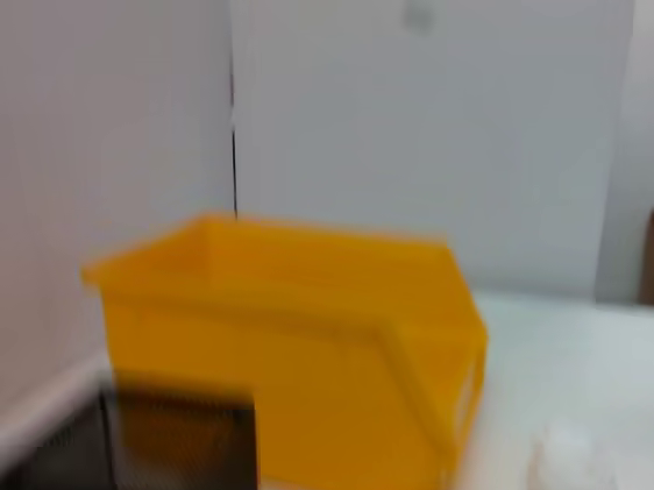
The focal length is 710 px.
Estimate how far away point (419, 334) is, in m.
0.532
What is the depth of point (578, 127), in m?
0.735
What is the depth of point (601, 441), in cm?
50.7
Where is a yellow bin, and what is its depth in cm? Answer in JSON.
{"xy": [350, 334], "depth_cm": 37.7}
